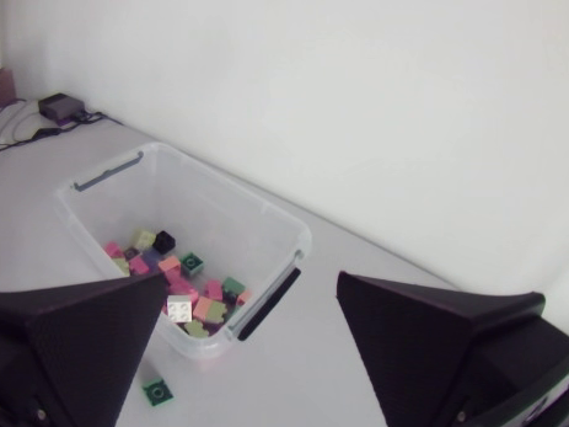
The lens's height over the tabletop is 38.5 cm.
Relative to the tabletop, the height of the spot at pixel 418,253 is 1.8 cm.
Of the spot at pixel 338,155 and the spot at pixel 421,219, the spot at pixel 338,155 is higher.
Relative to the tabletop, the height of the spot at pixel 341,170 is 11.8 cm.
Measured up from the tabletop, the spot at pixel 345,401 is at 0.0 cm.
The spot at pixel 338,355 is 0.0 cm above the tabletop.
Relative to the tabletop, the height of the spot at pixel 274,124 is 15.7 cm.
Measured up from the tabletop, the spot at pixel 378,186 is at 12.2 cm.
